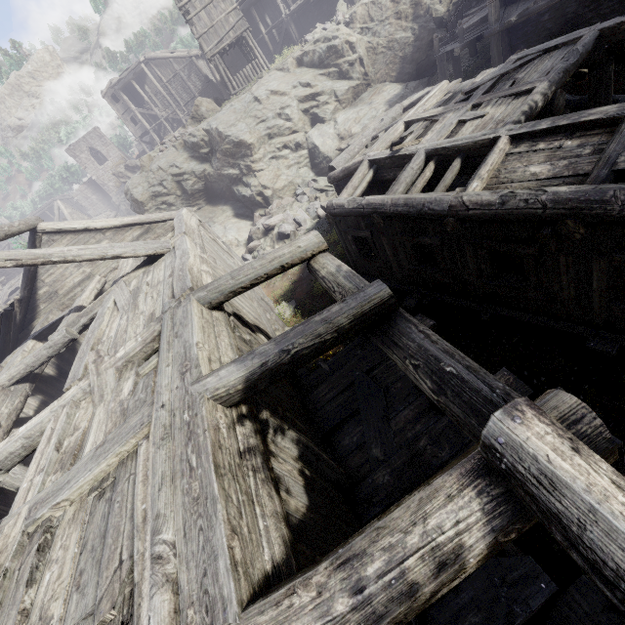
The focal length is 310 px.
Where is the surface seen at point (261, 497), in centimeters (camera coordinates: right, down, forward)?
(-43, 156, 263)

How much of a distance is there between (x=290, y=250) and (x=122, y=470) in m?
3.78

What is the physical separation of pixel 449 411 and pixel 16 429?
14409mm

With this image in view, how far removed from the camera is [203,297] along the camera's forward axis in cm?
512

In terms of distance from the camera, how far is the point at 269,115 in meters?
18.8

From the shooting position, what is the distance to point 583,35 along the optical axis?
818 centimetres

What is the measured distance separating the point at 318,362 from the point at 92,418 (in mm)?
4228

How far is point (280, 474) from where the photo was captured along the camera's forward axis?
336cm

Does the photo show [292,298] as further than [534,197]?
Yes

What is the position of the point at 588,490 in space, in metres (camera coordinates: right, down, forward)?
(1.14, 0.74, 1.29)

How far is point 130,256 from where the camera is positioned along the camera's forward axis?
8.64 metres

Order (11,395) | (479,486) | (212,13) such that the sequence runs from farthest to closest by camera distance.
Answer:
(212,13), (11,395), (479,486)

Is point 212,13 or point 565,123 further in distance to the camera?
point 212,13

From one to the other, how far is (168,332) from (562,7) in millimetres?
21049

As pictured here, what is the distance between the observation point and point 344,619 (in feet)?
5.07

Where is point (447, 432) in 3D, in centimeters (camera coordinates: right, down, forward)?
(203, 179, 468)

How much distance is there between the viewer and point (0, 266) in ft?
25.4

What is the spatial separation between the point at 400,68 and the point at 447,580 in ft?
88.8

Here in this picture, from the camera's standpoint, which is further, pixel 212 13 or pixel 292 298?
pixel 212 13

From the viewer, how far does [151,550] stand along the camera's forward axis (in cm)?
221

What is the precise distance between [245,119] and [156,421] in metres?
20.5

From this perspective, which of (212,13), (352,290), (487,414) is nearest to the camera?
(487,414)

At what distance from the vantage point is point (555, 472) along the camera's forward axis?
1375 millimetres
